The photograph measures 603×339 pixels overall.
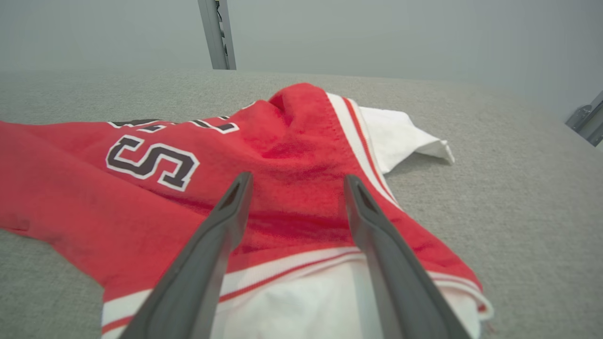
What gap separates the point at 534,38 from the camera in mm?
483

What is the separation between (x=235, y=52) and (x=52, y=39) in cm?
48.9

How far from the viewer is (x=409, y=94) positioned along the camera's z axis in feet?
0.91

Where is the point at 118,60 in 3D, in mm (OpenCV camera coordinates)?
(-482, -283, 592)

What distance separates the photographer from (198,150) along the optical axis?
125mm

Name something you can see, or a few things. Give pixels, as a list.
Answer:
- white sleeve (325,301)

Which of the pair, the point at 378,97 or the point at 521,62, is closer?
the point at 378,97

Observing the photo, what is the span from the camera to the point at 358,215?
0.08 meters

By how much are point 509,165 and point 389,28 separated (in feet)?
1.47

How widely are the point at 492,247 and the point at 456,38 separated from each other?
1.834 ft

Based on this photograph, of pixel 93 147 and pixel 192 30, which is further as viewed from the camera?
pixel 192 30

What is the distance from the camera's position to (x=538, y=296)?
113 millimetres

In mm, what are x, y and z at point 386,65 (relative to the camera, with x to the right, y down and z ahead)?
(214, -252, 562)

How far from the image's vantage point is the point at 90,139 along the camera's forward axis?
0.15m

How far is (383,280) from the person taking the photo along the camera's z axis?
0.214 feet

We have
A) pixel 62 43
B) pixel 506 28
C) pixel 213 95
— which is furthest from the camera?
pixel 62 43

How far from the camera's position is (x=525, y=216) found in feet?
0.49
